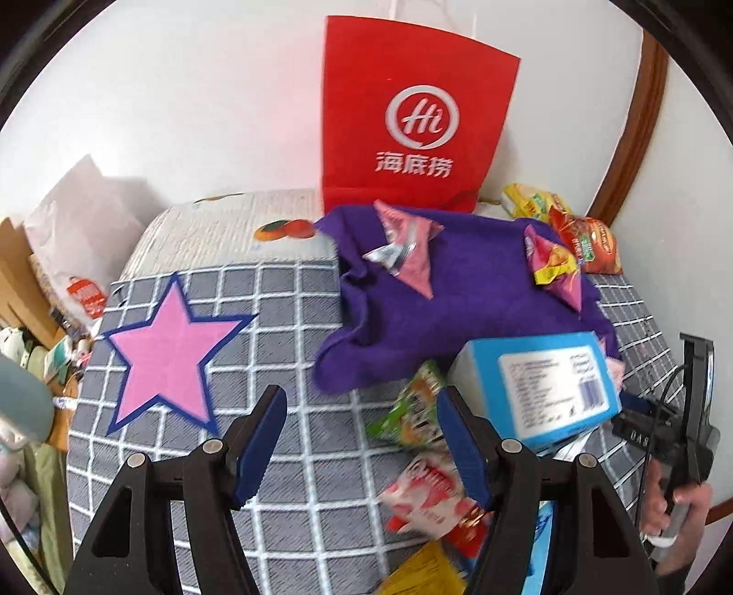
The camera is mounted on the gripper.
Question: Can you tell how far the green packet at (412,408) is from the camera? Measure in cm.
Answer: Around 17.3 cm.

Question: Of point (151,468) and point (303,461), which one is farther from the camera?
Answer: Point (303,461).

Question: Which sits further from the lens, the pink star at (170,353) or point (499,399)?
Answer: The pink star at (170,353).

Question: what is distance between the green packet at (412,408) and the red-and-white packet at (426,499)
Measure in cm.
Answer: Around 6.4 cm.

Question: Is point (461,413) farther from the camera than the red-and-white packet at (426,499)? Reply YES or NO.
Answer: NO.

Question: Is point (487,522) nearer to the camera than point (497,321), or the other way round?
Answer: Point (487,522).

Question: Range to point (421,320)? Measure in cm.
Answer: Around 27.1 cm.

